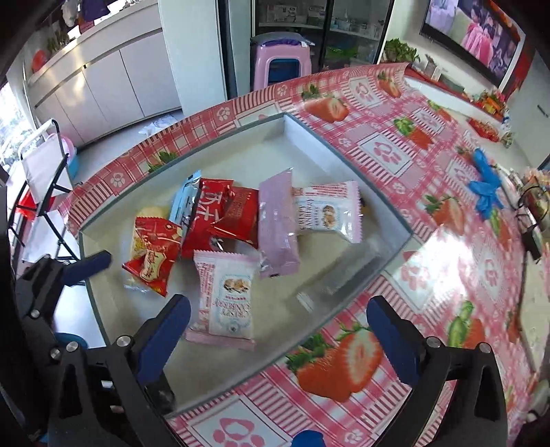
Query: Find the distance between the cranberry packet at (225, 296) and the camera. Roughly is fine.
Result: about 153mm
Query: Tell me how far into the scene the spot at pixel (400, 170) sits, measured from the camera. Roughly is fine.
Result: about 249mm
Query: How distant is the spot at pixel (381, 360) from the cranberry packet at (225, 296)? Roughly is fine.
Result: about 152mm
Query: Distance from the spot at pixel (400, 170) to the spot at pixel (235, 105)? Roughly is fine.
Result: about 234mm
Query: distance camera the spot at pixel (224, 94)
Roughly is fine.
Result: about 944mm
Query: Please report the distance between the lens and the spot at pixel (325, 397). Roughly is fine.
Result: about 140mm
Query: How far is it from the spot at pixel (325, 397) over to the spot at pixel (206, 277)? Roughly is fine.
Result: about 145mm
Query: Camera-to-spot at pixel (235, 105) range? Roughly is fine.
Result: about 220mm
